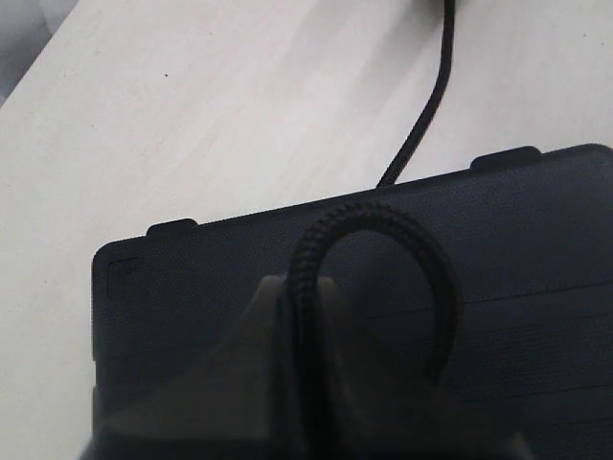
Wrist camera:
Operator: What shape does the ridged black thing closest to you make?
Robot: It bends over in a rounded arch, like an upside-down U.
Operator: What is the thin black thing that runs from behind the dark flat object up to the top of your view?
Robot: It looks like a black cord or cable.
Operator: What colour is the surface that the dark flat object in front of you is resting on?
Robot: Off-white
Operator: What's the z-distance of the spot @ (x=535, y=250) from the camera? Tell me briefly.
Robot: It's 20.3 cm away.
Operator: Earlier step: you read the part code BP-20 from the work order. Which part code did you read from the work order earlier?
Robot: The part code I read was BP-20.
